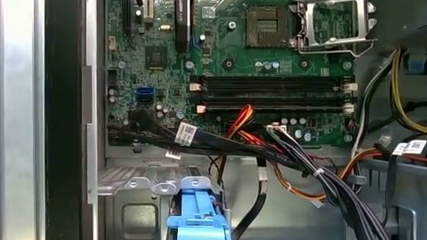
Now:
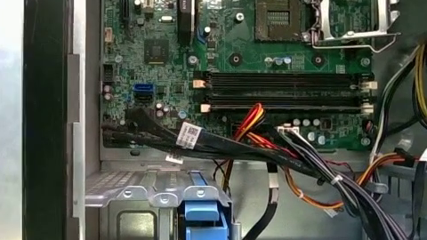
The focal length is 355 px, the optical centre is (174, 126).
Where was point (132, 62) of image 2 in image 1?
[134, 68]
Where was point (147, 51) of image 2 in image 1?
[147, 57]
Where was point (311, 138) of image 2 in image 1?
[298, 135]
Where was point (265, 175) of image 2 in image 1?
[255, 169]
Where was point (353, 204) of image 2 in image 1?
[333, 194]
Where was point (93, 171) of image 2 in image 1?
[100, 167]
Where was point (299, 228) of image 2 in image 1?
[288, 218]
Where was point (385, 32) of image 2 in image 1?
[364, 38]
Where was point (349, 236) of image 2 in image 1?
[334, 225]
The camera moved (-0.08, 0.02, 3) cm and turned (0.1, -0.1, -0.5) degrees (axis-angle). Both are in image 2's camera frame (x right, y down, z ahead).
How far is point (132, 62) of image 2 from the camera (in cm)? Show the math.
Match in image 1: (134, 68)
Lens distortion: small
Corrected for the turn = (134, 68) rotated by (-0.1, 0.1, 0.5) degrees = (135, 68)
Shift in y = 68 - 62 = 6 px, too small to triangulate
Depth ≈ 31.6 cm
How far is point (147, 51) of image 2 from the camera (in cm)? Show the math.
Match in image 1: (147, 57)
Lens distortion: small
Corrected for the turn = (147, 57) rotated by (-0.1, 0.1, 0.5) degrees = (148, 57)
Shift in y = 57 - 51 = 6 px, too small to triangulate
Depth ≈ 31.5 cm
